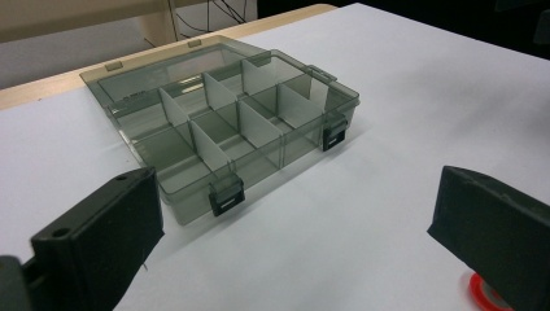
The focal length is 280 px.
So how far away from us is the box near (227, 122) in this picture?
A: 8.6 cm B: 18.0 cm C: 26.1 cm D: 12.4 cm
C: 26.1 cm
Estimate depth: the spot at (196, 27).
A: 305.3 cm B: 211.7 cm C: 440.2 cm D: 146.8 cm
B: 211.7 cm
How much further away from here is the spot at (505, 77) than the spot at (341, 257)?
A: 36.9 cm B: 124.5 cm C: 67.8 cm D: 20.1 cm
D: 20.1 cm
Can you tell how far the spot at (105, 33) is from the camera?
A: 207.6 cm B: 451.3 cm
A: 207.6 cm
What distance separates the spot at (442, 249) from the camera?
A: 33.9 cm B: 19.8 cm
B: 19.8 cm
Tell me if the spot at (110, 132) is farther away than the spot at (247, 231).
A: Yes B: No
A: Yes
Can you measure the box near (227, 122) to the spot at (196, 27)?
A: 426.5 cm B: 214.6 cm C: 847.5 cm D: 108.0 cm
B: 214.6 cm
